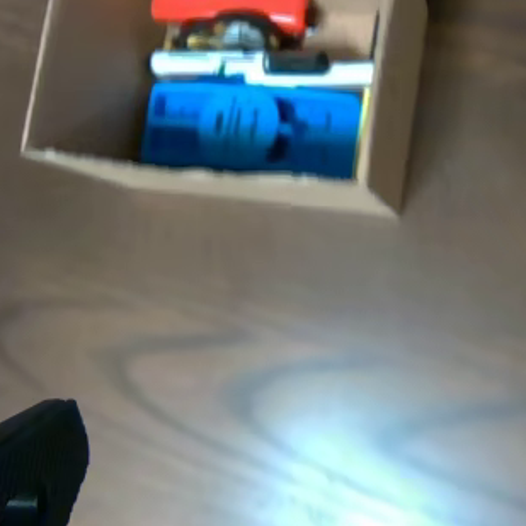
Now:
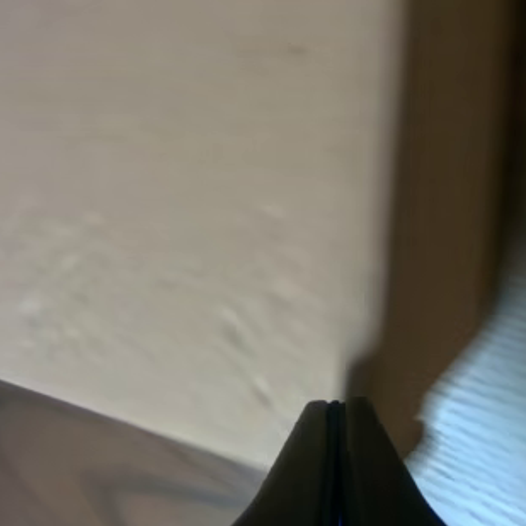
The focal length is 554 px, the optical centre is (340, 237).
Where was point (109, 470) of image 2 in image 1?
[126, 341]
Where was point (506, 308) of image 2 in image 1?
[413, 168]
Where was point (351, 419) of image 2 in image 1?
on the gripper
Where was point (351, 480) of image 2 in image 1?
on the gripper
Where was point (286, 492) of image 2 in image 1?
on the gripper
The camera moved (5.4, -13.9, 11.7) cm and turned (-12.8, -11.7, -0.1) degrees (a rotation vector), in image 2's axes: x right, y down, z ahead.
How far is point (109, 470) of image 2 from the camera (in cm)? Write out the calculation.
Match in image 1: (126, 341)
Lens distortion: small
Without the rotation = (126, 341) rotated by (12.8, 11.7, 0.1) degrees = (251, 213)
Shift in y = 213 - 470 = -257 px
Pixels from centre = 213 - 237 = -24 px
Depth = (focal length * move down - pixels from centre * move ahead) / shift = (554 * (-13.9) - (-24) * 11.7) / (-257) = (-7700.6 - (-280.8)) / (-257) = -7419.8 / (-257) = 28.9 cm
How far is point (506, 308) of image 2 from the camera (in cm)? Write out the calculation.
Match in image 1: (413, 168)
Lens distortion: small
Without the rotation = (413, 168) rotated by (12.8, 11.7, 0.1) degrees = (542, 29)
Shift in y = 29 - 308 = -279 px
Pixels from centre = 29 - 237 = -208 px
Depth = (focal length * move down - pixels from centre * move ahead) / shift = (554 * (-13.9) - (-208) * 11.7) / (-279) = (-7700.6 - (-2433.6)) / (-279) = -5267 / (-279) = 18.9 cm
